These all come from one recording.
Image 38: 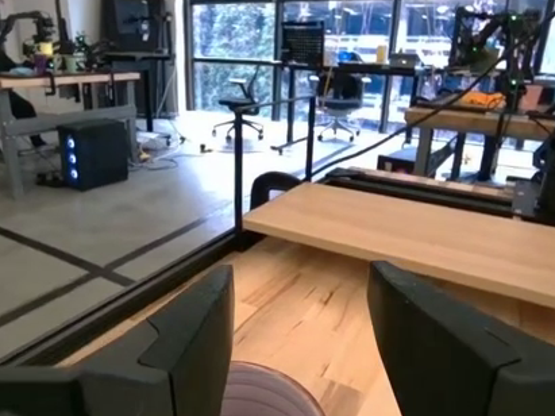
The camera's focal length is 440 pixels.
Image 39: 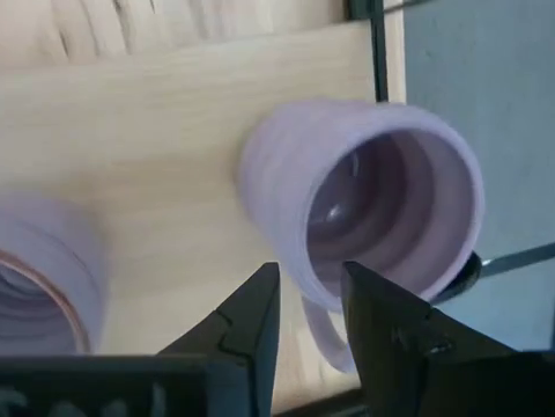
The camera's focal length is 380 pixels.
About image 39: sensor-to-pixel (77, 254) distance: 14.3 centimetres.
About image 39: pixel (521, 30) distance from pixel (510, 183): 50.3 centimetres.
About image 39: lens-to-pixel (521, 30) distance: 119.7 centimetres.
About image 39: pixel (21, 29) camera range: 21.7 centimetres.
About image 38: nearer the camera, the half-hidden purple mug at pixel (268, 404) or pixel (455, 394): Pixel (455, 394).
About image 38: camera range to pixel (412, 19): 390.1 centimetres.
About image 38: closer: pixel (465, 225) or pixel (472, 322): Pixel (472, 322).
